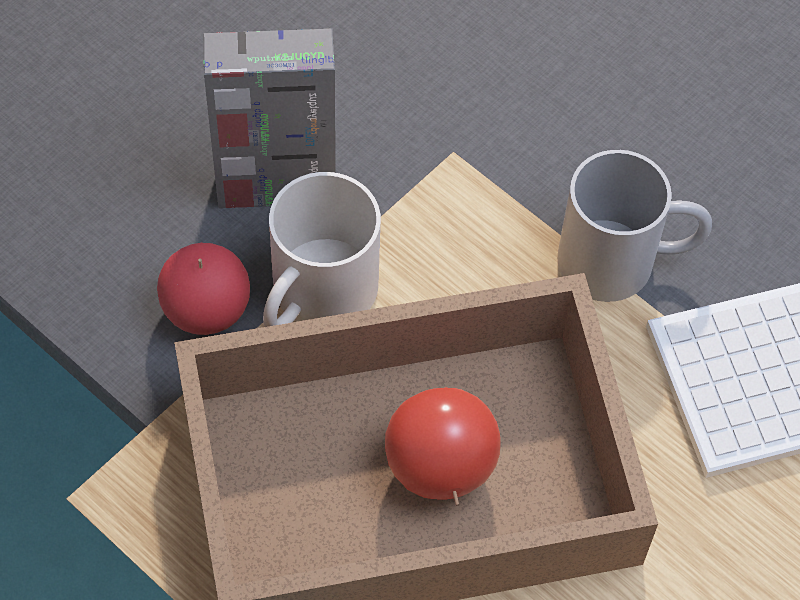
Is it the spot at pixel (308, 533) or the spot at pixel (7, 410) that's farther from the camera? The spot at pixel (7, 410).
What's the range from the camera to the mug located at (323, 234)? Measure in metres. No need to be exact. The depth is 1.5 meters.
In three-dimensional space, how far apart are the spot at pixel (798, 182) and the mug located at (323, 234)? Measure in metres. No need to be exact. They're about 0.4 meters apart.
